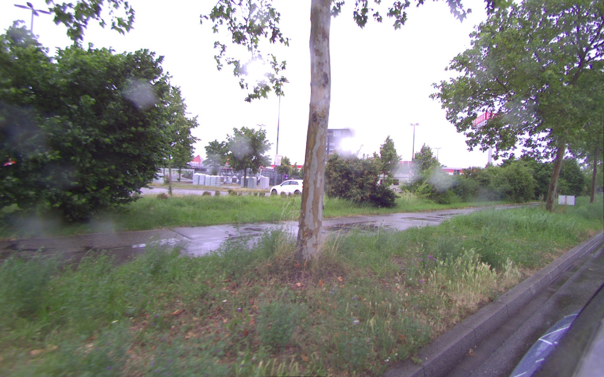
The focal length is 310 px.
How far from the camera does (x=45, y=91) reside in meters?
7.58

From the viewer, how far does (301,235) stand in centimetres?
850

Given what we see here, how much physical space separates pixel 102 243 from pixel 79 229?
5.64 feet

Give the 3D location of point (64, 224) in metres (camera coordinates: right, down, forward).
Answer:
(-5.95, 0.97, 7.98)

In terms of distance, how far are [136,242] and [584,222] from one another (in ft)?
43.3

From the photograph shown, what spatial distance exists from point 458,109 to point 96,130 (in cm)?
1353

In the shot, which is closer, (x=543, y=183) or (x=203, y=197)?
(x=203, y=197)

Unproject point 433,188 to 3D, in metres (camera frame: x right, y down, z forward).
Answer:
(9.73, 0.23, 22.36)

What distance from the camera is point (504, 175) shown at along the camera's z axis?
100 ft

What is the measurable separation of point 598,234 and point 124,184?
536 inches

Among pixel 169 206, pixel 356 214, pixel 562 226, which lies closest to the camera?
pixel 562 226

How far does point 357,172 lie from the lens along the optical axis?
57.4 ft

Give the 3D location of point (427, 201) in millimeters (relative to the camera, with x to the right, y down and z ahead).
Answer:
(8751, 1086, 21095)

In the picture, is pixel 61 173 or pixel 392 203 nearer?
pixel 61 173

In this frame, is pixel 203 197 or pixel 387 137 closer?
pixel 203 197

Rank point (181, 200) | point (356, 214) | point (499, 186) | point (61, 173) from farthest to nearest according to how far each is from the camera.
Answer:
point (499, 186) > point (181, 200) > point (356, 214) > point (61, 173)

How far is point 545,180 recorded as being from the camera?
3748 centimetres

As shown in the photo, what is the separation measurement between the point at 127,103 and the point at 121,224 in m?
3.07

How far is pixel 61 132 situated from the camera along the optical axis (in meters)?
7.64

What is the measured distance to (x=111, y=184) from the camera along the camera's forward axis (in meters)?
8.24

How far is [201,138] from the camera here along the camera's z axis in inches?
710

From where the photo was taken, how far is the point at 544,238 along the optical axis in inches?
313

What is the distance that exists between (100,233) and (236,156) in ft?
95.4
